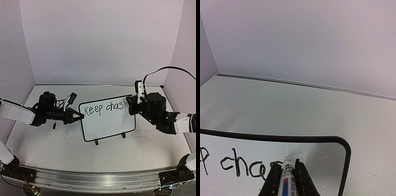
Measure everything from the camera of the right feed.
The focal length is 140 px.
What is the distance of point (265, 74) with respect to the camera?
0.671 m

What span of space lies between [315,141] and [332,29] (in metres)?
0.422

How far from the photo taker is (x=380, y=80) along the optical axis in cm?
48.1

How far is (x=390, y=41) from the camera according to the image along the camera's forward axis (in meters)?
0.382

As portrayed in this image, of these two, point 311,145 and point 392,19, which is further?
point 392,19

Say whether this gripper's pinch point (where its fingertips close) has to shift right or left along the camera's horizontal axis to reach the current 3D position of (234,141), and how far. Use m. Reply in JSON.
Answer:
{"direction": "left", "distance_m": 0.069}

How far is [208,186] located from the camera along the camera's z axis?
0.171 metres

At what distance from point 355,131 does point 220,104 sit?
51.2 centimetres

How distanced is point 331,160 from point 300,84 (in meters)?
0.495

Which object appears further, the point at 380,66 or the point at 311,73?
the point at 311,73

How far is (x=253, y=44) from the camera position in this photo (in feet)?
1.916

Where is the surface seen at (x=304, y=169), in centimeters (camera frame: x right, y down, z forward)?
(0.5, 4.6, 8.3)

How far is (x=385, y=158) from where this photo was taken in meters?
0.297

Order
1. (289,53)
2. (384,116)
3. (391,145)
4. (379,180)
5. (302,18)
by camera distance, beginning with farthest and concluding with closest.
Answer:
(289,53), (302,18), (384,116), (391,145), (379,180)

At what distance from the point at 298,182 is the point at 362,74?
509 mm

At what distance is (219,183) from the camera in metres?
0.165

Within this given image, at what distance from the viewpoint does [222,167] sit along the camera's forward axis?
0.519 feet

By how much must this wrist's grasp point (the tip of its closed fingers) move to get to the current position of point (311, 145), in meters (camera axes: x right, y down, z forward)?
(0.019, -0.002, 0.047)

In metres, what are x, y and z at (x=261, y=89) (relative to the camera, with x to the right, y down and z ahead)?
(-0.153, -0.036, 0.585)

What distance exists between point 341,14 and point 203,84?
783mm

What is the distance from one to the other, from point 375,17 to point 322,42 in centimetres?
21.1

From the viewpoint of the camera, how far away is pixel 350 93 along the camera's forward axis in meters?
0.519

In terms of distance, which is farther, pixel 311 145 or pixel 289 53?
pixel 289 53

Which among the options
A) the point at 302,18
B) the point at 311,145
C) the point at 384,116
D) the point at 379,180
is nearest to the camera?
the point at 311,145

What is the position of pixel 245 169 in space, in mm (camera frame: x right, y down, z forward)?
(-64, 91, 154)

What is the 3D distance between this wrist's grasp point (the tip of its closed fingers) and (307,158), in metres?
0.054

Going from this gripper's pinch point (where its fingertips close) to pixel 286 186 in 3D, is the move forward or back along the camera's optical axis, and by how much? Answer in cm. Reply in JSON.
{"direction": "back", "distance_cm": 3.0}
